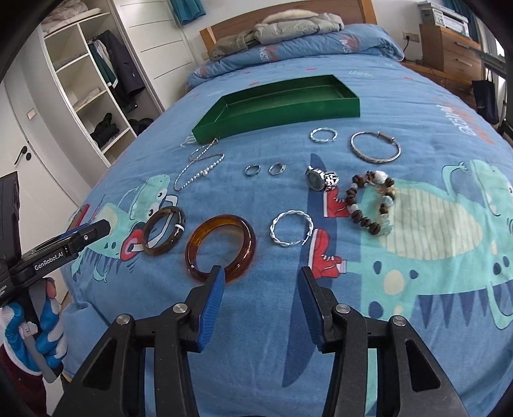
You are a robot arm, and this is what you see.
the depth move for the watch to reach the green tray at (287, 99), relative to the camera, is farther
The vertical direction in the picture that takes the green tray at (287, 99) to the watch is down.
